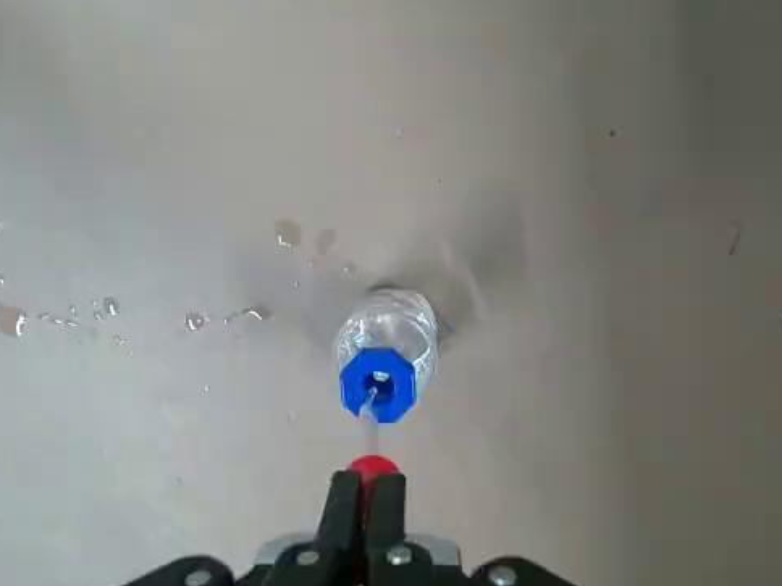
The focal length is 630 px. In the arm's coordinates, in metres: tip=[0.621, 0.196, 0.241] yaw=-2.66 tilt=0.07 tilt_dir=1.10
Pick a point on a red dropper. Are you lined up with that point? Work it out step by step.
Red dropper: pixel (369, 465)
Where the gripper would land: (406, 351)
Error right in the picture ≈ 0.000 m
Error up in the picture ≈ 0.010 m (measured in the arm's xy plane; from this camera angle, the point appears below the landing spot)
Picture right, in the arm's axes = (cos(yaw), sin(yaw)) = (cos(-2.66), sin(-2.66)) = (-0.886, -0.463)
Picture up, in the arm's axes = (-sin(yaw), cos(yaw)) = (0.463, -0.886)
Move = error right * picture right + error up * picture up = 0.000 * (-0.886, -0.463) + 0.010 * (0.463, -0.886) = (0.005, -0.009) m
Target = tip + move = (0.621, 0.196) + (0.005, -0.009) = (0.626, 0.187) m
Length of the move = sqrt(0.005^2 + (-0.009)^2) = 0.010 m
Lined up (within 0.02 m)? 0.010 < 0.02, so yes
